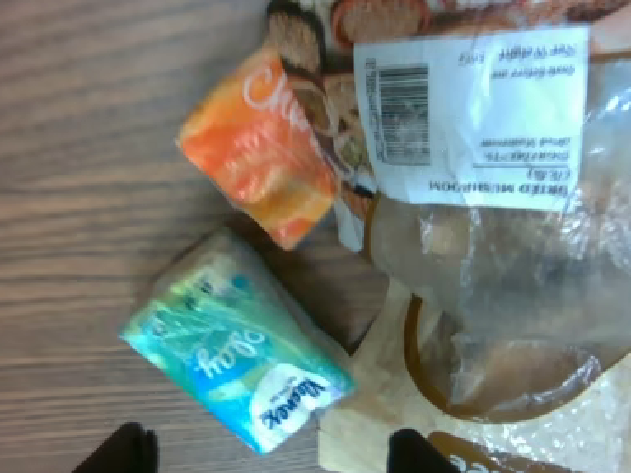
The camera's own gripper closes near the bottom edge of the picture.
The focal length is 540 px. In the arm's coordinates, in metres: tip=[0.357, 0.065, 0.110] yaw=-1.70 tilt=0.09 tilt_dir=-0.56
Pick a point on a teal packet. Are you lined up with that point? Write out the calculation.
Teal packet: at (219, 328)
Where the gripper would land: (273, 246)
Error right in the picture ≈ -0.019 m
Error up in the picture ≈ -0.021 m
Picture right, in the arm's axes = (cos(yaw), sin(yaw)) = (cos(-1.70), sin(-1.70)) = (-0.129, -0.992)
Picture up, in the arm's axes = (-sin(yaw), cos(yaw)) = (0.992, -0.129)
Move = error right × picture right + error up × picture up = -0.019 × (-0.129, -0.992) + (-0.021) × (0.992, -0.129) = (-0.018, 0.022) m
Goal = tip + move = (0.357, 0.065) + (-0.018, 0.022) = (0.339, 0.087) m
Distance to move = √((-0.018)² + 0.022²) = 0.028 m
Lined up (within 0.02 m)? 0.028 ≥ 0.02, so no
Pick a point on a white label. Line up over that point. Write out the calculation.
White label: at (470, 101)
Where the gripper would land: (273, 246)
Error right in the picture ≈ 0.043 m
Error up in the picture ≈ 0.057 m
Picture right, in the arm's axes = (cos(yaw), sin(yaw)) = (cos(-1.70), sin(-1.70)) = (-0.129, -0.992)
Picture up, in the arm's axes = (-sin(yaw), cos(yaw)) = (0.992, -0.129)
Move = error right × picture right + error up × picture up = 0.043 × (-0.129, -0.992) + 0.057 × (0.992, -0.129) = (0.051, -0.050) m
Goal = tip + move = (0.357, 0.065) + (0.051, -0.050) = (0.408, 0.015) m
Distance to move = √(0.051² + (-0.050)²) = 0.071 m
Lined up to begin with (within 0.02 m)? 0.071 ≥ 0.02, so no
